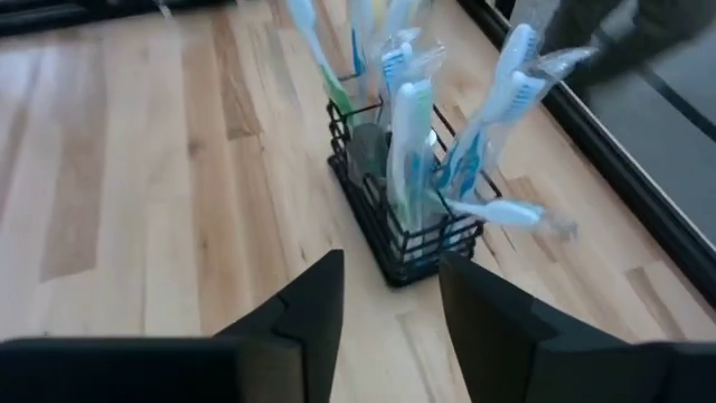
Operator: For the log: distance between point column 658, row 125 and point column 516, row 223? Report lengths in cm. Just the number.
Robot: 187
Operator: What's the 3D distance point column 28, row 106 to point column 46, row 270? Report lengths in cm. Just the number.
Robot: 24
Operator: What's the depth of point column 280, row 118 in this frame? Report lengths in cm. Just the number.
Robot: 42
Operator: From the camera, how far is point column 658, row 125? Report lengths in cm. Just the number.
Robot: 157
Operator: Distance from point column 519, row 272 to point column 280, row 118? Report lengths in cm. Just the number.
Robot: 30
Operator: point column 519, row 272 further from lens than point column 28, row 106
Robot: no
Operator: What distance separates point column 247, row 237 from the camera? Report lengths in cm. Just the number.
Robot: 34
